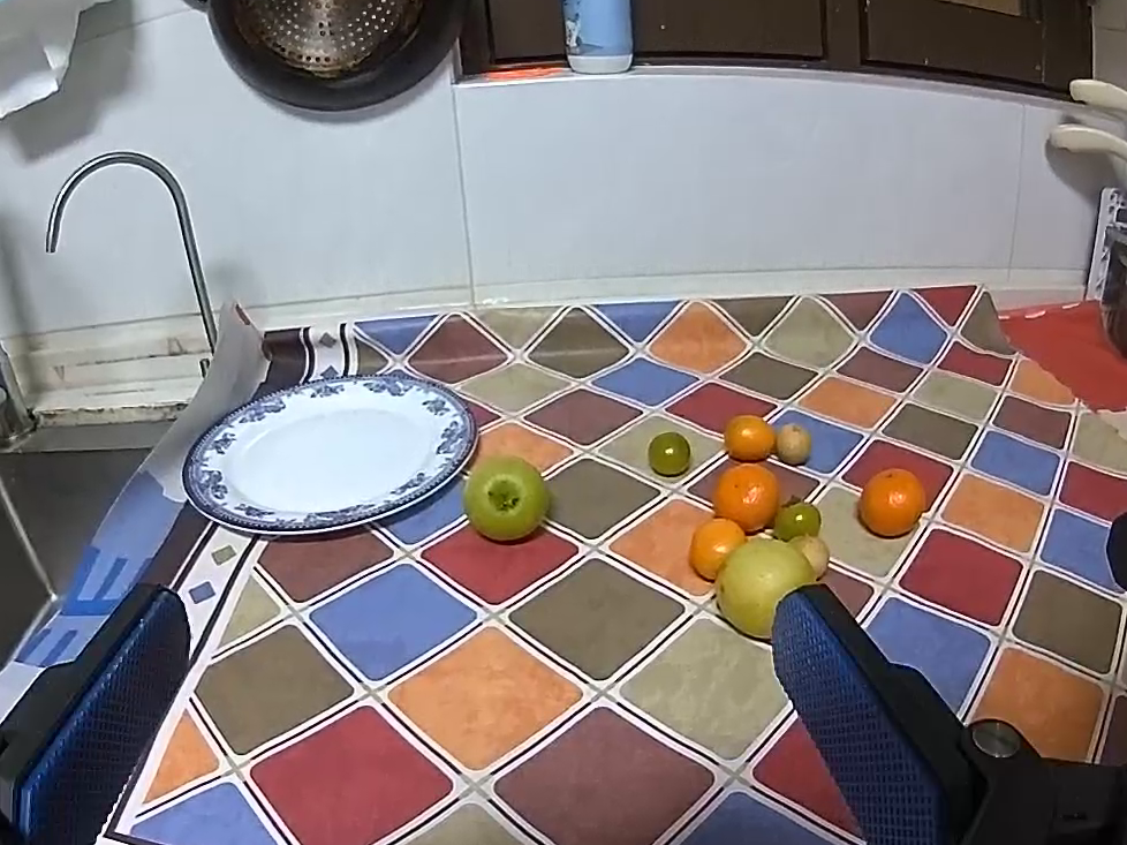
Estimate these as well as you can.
[request] If the image were spun half a turn in its own plane, would the curved metal faucet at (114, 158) lie to the left or right of the small fruit at (504, 491)?
[reply] right
[request] If this photo were turned upside down, would the curved metal faucet show up to the left or right of the small fruit at (504, 491)?
[reply] right
[request] Sorting by position in the frame with the highest in the image listed first, which of the small fruit at (504, 491) or the curved metal faucet comes first?
[reply] the curved metal faucet
[request] If a printer prints this photo starting from its bottom edge, which of the curved metal faucet or the small fruit at (504, 491) gets printed first?
[reply] the small fruit
